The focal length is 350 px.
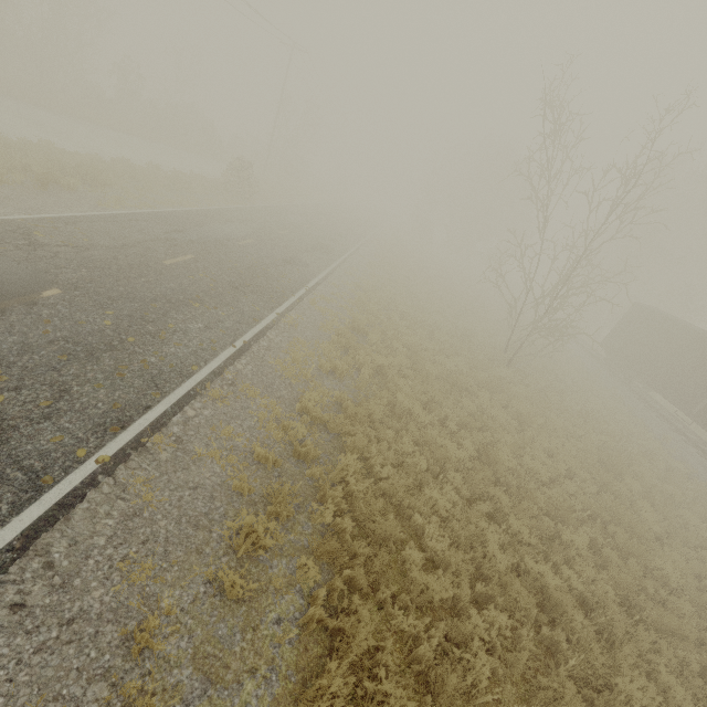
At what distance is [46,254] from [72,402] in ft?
17.7

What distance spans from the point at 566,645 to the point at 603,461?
29.8 feet

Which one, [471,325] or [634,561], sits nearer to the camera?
[634,561]

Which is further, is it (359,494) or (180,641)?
(359,494)

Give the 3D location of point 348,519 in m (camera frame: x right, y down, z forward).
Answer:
(-0.09, 2.90, 6.17)

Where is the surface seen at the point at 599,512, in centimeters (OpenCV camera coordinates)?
(660, 426, 949)

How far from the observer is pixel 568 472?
11195mm

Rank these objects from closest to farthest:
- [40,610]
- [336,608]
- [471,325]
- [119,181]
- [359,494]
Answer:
[40,610]
[336,608]
[359,494]
[119,181]
[471,325]

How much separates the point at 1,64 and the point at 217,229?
30.4 m

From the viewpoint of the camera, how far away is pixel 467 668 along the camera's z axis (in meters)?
4.89

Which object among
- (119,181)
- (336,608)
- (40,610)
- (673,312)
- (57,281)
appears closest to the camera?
(40,610)

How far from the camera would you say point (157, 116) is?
33469 mm

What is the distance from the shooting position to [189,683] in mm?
3682

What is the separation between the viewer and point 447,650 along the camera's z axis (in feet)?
16.3

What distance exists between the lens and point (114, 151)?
23.0 metres

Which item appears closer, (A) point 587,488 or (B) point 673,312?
(A) point 587,488

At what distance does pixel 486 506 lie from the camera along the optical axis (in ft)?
25.5

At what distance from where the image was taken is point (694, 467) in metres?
15.6

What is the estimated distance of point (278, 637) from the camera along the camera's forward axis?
4273 millimetres

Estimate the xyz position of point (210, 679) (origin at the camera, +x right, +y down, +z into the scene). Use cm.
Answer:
(-153, 348, 377)

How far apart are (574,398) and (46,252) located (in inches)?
808

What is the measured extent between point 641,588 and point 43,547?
11.1 meters
